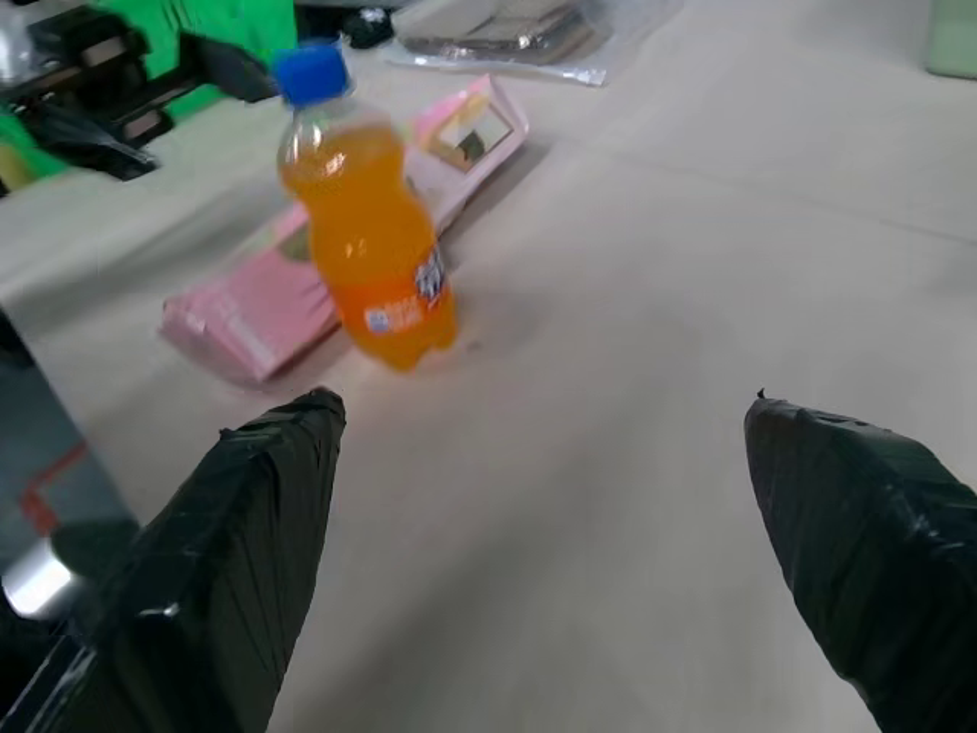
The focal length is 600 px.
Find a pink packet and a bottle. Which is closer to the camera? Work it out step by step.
Pink packet: at (252, 319), depth ~ 31.6 cm
Bottle: at (341, 156), depth ~ 25.0 cm
Depths: 25.0 < 31.6
Answer: bottle
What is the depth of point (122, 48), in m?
0.30
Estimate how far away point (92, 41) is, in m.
0.29
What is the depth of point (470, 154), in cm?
40.2
